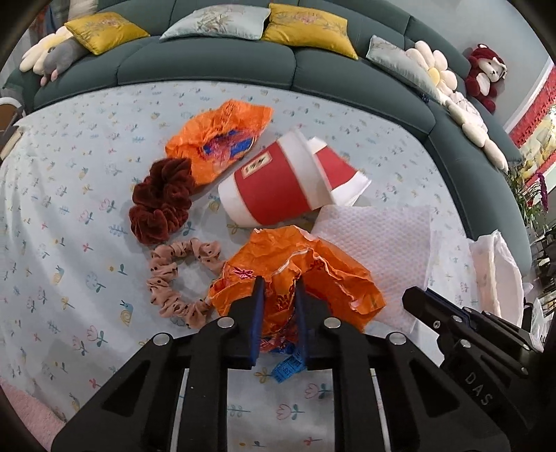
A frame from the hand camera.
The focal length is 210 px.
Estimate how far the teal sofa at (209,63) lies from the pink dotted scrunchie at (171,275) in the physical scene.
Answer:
Best guess: 29.0 in.
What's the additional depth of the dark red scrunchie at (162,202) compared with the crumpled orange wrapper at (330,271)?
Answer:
Roughly 1.9 in farther from the camera.
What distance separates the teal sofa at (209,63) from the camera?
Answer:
It's about 21.7 in away.
